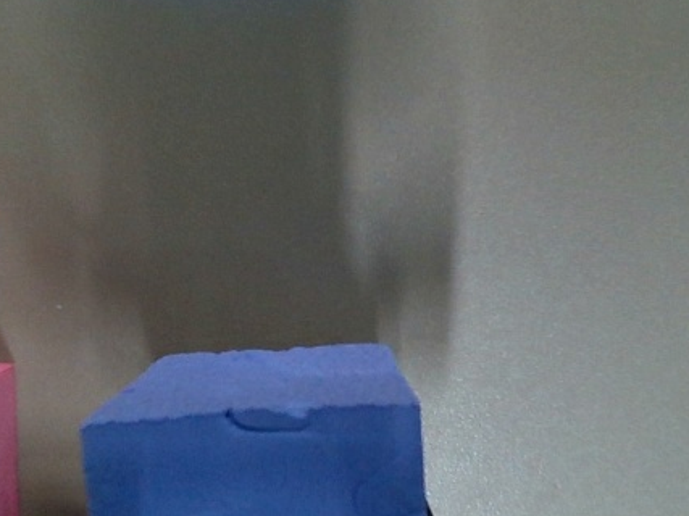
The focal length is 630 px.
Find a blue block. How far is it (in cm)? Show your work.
Pixel: (255, 476)
Edge pixels: (91, 512), (423, 493)
Size in pixels = sqrt((423 - 91)^2 + (512 - 493)^2) = 333 px
Real size: about 5.6 cm
Depth = focal length * real size / size in pixels = 630 * 5.6 / 333 = 10.6 cm
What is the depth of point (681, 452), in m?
0.19
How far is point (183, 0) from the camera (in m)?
0.18
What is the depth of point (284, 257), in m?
0.19
